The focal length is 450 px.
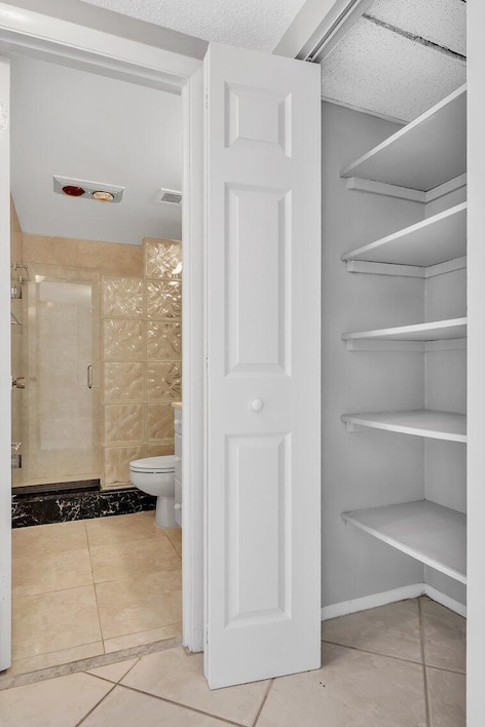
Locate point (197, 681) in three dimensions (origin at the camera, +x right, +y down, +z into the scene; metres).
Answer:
(-0.15, 1.10, 1.50)

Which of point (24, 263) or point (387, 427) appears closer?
point (387, 427)

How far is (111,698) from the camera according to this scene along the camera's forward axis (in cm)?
142

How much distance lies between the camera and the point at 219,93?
60.9 inches

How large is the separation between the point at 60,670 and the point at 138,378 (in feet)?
9.15

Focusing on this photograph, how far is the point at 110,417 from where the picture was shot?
4.00 m

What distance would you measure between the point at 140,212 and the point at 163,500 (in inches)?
86.5

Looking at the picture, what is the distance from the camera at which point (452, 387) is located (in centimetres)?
205

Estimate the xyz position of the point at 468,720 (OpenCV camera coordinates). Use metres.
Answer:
(0.47, 0.74, 0.92)

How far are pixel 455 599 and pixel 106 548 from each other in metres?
1.93

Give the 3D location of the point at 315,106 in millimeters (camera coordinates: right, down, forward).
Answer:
(262, -922, 1686)

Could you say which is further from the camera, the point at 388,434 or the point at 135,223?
the point at 135,223

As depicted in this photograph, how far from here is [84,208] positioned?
347cm

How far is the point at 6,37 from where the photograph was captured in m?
1.51

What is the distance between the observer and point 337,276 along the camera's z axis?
1.98 meters

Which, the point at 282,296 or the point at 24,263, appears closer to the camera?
the point at 282,296

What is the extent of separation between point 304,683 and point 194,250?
1.59m

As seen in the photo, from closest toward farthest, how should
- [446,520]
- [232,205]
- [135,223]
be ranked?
1. [232,205]
2. [446,520]
3. [135,223]

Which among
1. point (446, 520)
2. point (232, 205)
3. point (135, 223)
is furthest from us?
point (135, 223)

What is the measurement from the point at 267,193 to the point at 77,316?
305 centimetres

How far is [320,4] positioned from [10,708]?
8.02 ft

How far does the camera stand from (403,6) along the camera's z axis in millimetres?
1503

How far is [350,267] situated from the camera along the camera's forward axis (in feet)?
6.51
